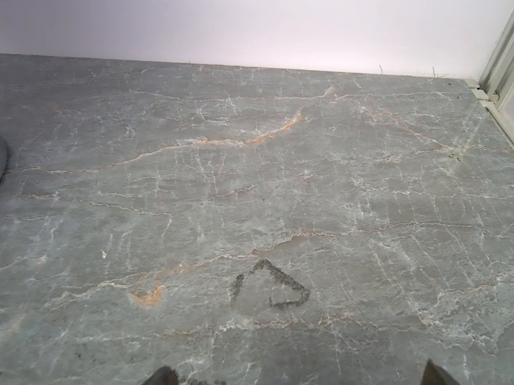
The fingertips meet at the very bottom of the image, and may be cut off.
[request] Figure out the distance from the fingertips to the dark triangular scuff at [270, 288].
a) 6 centimeters
b) 9 centimeters
c) 13 centimeters
d) 20 centimeters
[reply] b)
